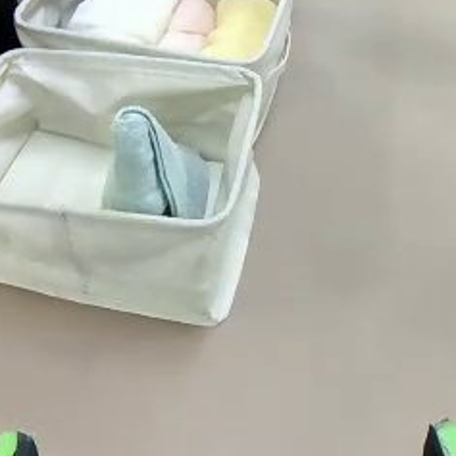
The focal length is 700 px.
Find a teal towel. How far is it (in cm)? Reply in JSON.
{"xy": [160, 177], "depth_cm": 54.5}
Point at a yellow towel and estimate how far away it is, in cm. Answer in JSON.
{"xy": [245, 14], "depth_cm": 79.5}
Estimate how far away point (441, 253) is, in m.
0.71
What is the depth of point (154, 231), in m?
0.54
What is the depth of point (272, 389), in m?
0.60
